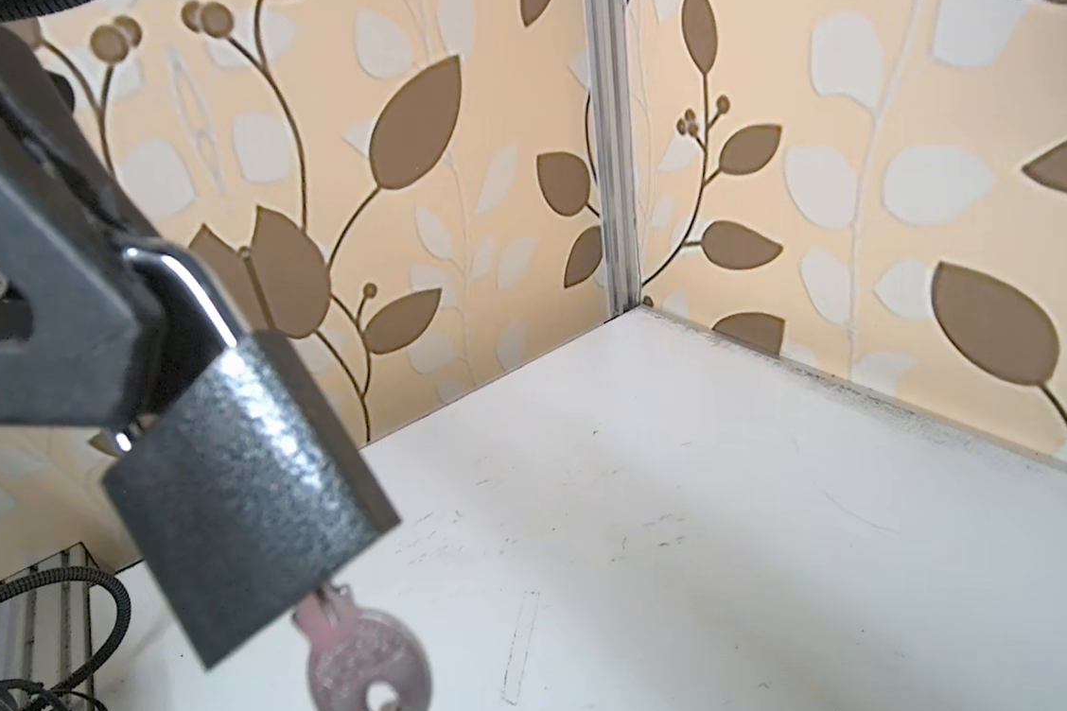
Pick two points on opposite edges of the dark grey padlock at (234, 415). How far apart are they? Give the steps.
Real size ≈ 3.0 cm
Endpoints: (107, 494), (307, 371)
Size in pixels = √((307 − 107)² + (494 − 371)²) = 235 px
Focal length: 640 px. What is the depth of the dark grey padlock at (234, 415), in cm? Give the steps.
Depth = focal length × real size ÷ size in pixels = 640 × 3.0 ÷ 235 = 8.2 cm
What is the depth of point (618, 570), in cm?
50.0
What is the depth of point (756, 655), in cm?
42.0
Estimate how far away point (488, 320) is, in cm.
83.1
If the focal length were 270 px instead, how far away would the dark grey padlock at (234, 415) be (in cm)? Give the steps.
Depth = focal length × real size ÷ size in pixels = 270 × 3.0 ÷ 235 = 3.4 cm
